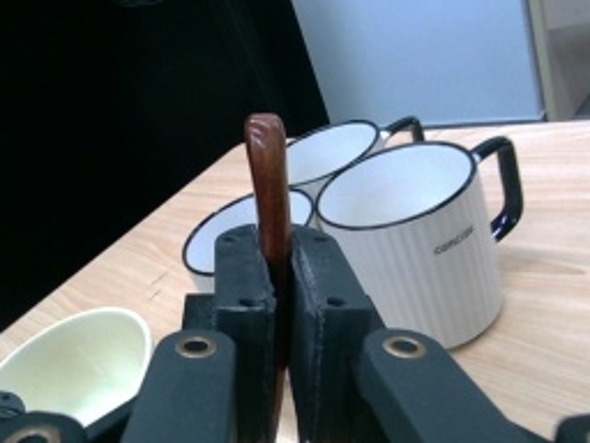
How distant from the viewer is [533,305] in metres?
0.304

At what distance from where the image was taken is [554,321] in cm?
29.0

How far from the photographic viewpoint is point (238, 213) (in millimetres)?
340

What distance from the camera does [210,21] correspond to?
1643 millimetres

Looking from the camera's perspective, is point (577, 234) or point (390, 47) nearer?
point (577, 234)

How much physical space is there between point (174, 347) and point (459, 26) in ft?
5.363

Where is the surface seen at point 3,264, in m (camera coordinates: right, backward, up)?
(-0.774, -1.237, -0.113)

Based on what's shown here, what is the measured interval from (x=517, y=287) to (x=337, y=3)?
156.1 centimetres

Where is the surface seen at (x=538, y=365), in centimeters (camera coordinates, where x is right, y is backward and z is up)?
(12.2, -26.9, -7.4)

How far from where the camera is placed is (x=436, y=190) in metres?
0.304

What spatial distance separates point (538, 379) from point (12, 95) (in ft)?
4.425

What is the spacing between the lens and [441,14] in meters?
1.527

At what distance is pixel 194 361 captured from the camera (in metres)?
0.067

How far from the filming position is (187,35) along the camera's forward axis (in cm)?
160.2

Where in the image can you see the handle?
(270, 194)

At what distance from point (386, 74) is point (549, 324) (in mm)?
1566

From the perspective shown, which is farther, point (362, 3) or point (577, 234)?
point (362, 3)

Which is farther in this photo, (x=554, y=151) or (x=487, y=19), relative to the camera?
(x=487, y=19)
